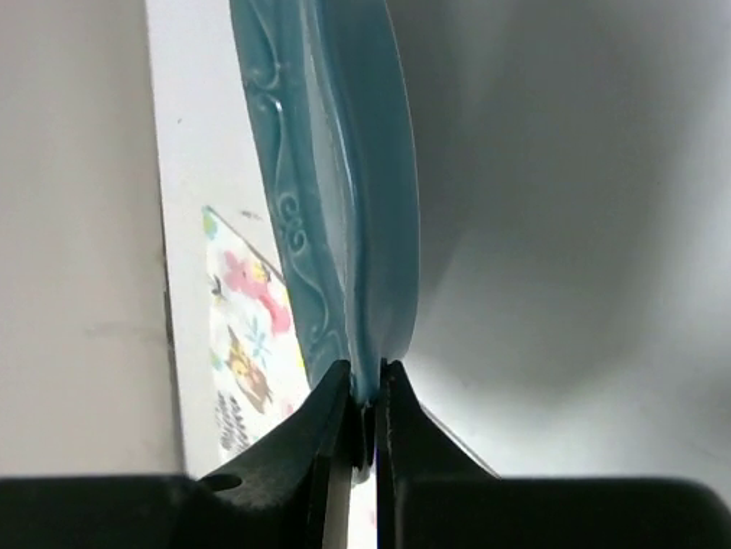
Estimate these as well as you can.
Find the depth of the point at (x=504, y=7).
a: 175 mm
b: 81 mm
a
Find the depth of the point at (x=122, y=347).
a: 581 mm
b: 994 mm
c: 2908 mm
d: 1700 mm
a
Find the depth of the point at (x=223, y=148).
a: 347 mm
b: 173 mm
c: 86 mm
a
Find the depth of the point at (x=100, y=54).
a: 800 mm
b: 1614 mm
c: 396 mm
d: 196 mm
c
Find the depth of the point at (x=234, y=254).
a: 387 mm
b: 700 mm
a
